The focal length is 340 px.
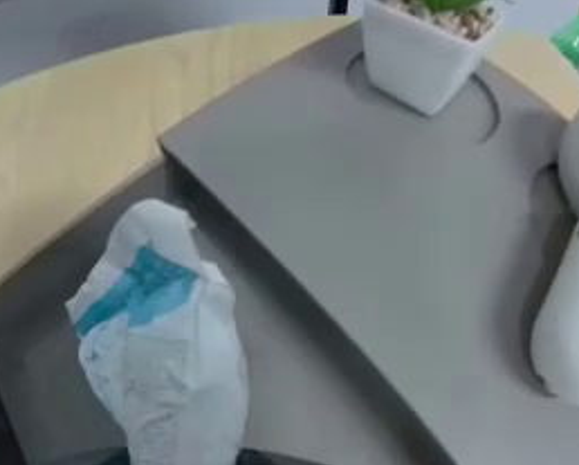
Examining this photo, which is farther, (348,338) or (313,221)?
(313,221)

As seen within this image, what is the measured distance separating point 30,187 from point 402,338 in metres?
0.258

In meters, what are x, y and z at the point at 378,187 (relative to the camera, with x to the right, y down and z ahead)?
(0.037, -0.019, 0.146)

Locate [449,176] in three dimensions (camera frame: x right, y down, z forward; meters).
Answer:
(0.069, -0.025, 0.149)

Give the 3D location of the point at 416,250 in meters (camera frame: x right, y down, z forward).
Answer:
(0.049, 0.006, 0.132)

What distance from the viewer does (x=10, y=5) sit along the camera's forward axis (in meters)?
0.539

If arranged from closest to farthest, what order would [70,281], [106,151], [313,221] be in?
1. [313,221]
2. [70,281]
3. [106,151]

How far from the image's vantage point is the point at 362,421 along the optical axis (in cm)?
13.5

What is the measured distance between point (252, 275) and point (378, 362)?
7.5cm

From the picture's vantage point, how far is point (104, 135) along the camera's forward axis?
22.9 cm

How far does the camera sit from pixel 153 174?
162 millimetres

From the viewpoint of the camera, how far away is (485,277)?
0.418 feet

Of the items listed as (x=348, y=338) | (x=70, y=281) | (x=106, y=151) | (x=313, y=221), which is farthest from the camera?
(x=106, y=151)

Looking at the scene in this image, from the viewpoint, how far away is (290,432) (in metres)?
0.132

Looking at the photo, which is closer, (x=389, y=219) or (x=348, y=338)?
(x=348, y=338)

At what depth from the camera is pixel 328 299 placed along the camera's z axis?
0.403 ft

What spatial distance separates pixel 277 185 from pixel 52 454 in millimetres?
172

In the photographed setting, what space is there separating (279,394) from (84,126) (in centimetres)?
24.2

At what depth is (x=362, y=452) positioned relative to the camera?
129 millimetres

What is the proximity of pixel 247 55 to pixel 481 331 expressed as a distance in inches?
9.97

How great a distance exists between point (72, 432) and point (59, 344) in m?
0.048

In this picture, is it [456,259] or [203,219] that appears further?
[203,219]

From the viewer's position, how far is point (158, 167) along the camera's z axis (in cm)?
16.2
